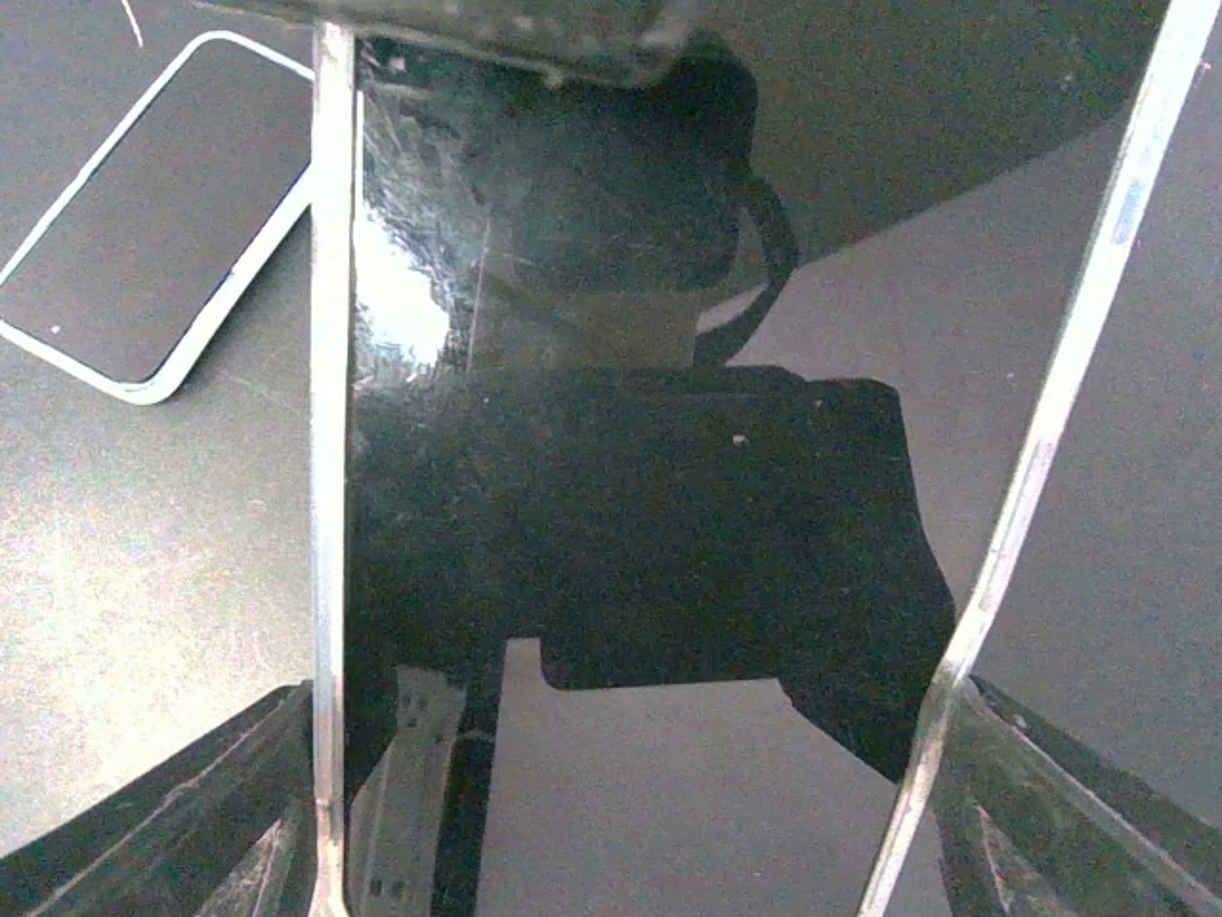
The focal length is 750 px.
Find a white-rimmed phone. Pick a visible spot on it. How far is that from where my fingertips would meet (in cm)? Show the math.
Where the fingertips would meet: pixel (625, 721), depth ≈ 9.6 cm
White-rimmed phone: pixel (138, 262), depth ≈ 28.4 cm
Forward = object depth - fingertip depth = 28.4 - 9.6 = 18.8 cm
Right of the fingertips ≈ -18.2 cm
Down from the fingertips ≈ -10.9 cm
Distance = √(forward² + right² + down²) = √(18.8² + (-18.2)² + (-10.9)²) = 28.3 cm
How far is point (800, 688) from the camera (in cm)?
9.6
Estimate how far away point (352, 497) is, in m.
0.08
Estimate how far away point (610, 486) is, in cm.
8.6
